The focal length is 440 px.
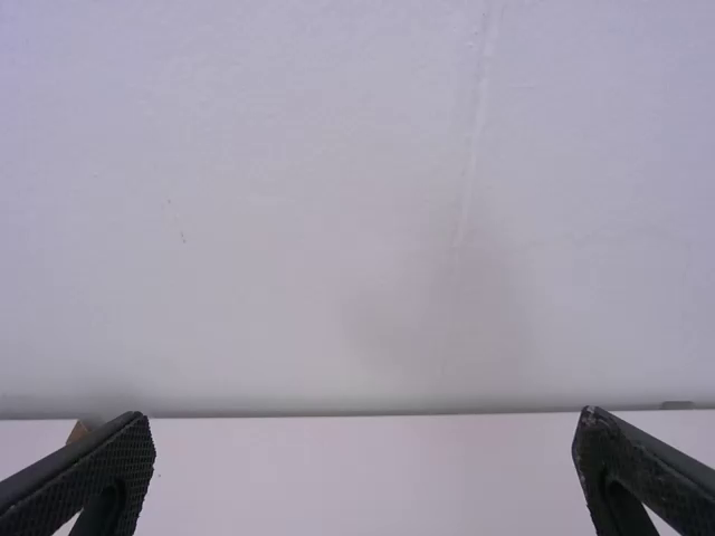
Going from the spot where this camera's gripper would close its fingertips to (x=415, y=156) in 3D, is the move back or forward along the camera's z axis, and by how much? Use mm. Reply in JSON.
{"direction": "forward", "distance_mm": 193}

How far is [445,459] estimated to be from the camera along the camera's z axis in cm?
39.8

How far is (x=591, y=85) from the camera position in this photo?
0.857 ft

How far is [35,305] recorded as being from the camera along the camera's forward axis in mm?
371

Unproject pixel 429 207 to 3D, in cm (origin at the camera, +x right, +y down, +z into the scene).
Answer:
(5.0, -4.7, 31.1)

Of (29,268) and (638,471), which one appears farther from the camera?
(29,268)

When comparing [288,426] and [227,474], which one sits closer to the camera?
[227,474]

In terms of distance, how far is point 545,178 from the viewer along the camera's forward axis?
297 mm

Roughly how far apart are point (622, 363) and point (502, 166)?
249 millimetres

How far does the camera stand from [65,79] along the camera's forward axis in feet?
0.85

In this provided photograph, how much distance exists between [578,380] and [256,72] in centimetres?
39.1

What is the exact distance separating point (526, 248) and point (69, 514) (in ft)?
1.05

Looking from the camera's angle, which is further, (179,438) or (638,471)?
(179,438)

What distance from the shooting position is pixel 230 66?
0.838 ft

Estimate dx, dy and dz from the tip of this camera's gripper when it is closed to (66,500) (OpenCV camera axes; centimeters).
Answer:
(-4.7, 0.1, -2.6)

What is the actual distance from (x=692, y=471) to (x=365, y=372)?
1.181 ft

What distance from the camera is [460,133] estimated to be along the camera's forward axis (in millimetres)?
278

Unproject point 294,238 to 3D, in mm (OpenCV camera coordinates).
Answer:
(-48, -26, 327)

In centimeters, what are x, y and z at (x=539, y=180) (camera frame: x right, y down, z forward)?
(12.3, -6.3, 29.8)

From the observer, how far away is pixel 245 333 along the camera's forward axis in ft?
1.27

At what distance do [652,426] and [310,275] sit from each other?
1.194 ft

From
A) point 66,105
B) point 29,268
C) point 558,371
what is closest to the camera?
point 66,105

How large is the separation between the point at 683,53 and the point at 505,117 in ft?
0.34

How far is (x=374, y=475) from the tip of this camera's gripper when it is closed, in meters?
0.33

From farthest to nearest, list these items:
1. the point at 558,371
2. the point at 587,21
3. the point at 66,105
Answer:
the point at 558,371 → the point at 66,105 → the point at 587,21

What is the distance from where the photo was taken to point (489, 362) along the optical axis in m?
0.41

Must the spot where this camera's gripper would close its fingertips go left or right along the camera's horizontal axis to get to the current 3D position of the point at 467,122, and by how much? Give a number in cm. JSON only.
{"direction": "right", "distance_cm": 6.7}
